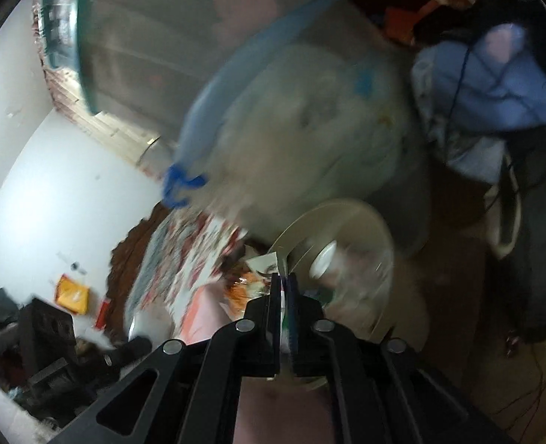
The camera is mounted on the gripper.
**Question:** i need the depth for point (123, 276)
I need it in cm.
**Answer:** That's 201.0 centimeters.

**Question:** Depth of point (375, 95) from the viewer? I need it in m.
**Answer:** 0.259 meters.

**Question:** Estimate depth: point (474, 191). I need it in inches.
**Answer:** The camera is 11.1 inches from point (474, 191).

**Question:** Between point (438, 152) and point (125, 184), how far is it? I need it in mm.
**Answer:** They're about 2724 millimeters apart.

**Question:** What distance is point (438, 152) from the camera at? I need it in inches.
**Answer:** Its depth is about 14.1 inches.

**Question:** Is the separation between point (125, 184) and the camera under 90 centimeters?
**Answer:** No

